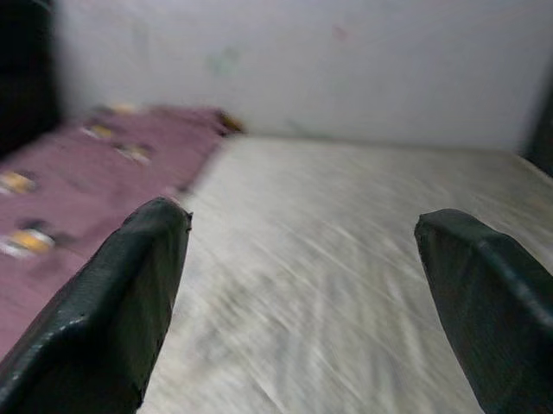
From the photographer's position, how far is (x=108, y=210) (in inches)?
32.79

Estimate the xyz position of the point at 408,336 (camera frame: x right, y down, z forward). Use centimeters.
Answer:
(21.1, 21.8, 56.8)

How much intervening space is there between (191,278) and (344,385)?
0.339m

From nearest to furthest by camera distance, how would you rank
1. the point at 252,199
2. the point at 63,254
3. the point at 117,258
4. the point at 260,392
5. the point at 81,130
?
1. the point at 117,258
2. the point at 260,392
3. the point at 63,254
4. the point at 252,199
5. the point at 81,130

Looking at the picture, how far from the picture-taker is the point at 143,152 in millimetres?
1128

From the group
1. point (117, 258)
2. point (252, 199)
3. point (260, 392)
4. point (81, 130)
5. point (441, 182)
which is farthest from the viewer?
point (81, 130)

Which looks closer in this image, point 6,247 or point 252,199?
point 6,247

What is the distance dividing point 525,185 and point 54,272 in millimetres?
1254

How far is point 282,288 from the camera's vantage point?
0.657 meters

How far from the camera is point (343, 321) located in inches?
23.31

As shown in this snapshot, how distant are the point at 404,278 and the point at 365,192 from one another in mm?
352

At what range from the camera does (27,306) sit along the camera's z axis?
56.7 centimetres

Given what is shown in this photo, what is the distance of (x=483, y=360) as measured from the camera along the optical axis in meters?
0.073

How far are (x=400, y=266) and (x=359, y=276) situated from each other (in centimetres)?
9.8

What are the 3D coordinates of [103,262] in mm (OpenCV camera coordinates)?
(-34, 11, 67)

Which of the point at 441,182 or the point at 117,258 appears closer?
the point at 117,258

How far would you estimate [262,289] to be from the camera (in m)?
0.653

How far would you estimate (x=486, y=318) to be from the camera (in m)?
0.072

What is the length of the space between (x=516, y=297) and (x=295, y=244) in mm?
715

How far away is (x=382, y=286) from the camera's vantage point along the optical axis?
26.29 inches

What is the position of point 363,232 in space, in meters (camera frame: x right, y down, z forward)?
(0.199, 0.068, 0.826)

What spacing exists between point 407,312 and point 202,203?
0.558m
